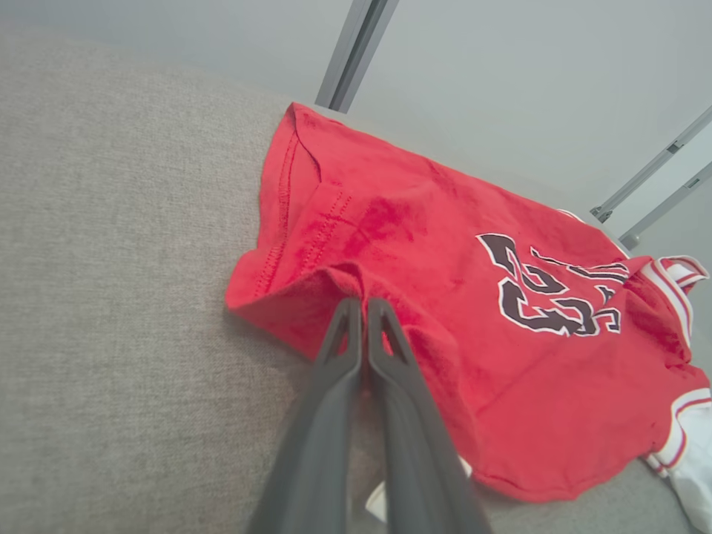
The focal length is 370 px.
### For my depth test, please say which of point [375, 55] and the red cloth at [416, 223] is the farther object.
point [375, 55]

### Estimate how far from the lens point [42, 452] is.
10.5 cm

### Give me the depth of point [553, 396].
19.9 cm

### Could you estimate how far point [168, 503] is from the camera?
11.1 cm

